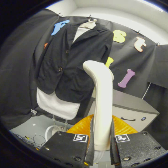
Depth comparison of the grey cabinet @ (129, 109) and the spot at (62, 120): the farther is the spot at (62, 120).
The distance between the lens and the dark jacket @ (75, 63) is 16.6 inches.
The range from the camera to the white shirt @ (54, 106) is 18.7 inches.
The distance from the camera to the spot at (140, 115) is 13.4 inches.
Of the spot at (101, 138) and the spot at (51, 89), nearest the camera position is the spot at (101, 138).
